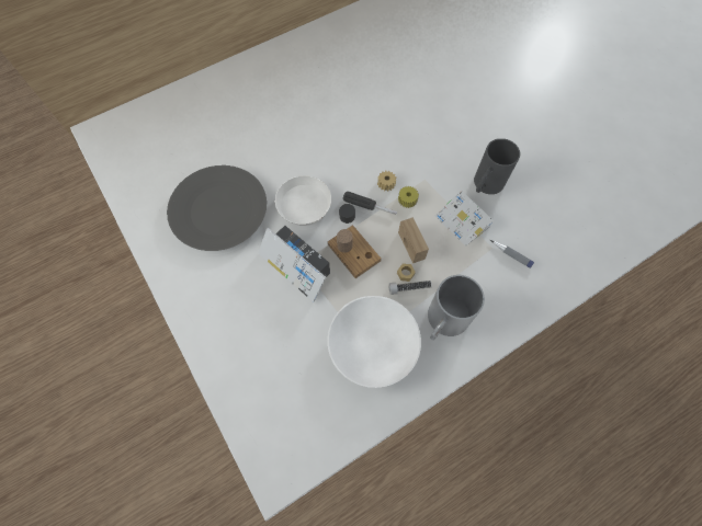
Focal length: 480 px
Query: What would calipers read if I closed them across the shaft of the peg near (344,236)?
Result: roughly 3 centimetres
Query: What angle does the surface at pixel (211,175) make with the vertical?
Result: roughly 69°
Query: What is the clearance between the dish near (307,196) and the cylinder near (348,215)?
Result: roughly 2 centimetres
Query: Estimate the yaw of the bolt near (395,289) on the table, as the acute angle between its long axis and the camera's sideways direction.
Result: roughly 7°
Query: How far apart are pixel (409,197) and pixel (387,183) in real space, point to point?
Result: roughly 6 centimetres
